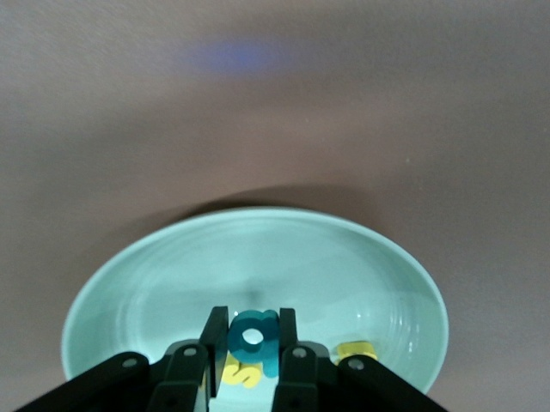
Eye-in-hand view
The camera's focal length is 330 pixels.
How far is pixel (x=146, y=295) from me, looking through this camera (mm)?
around 172 mm
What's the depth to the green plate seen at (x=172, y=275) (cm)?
around 16.8 cm
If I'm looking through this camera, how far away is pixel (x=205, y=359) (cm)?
around 11.4 cm
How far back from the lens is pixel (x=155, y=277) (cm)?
around 16.7 cm
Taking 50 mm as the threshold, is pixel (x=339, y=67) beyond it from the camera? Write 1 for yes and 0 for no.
1
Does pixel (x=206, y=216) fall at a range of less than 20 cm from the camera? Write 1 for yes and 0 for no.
1
